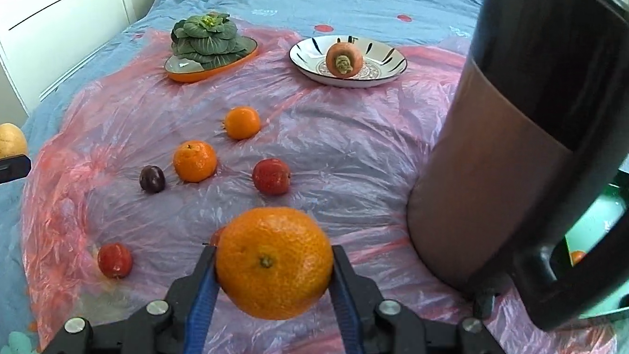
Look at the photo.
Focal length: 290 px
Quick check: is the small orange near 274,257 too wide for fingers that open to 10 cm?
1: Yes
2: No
2
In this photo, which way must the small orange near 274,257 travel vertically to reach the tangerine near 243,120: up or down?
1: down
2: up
2
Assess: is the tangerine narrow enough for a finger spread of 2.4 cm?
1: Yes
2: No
2
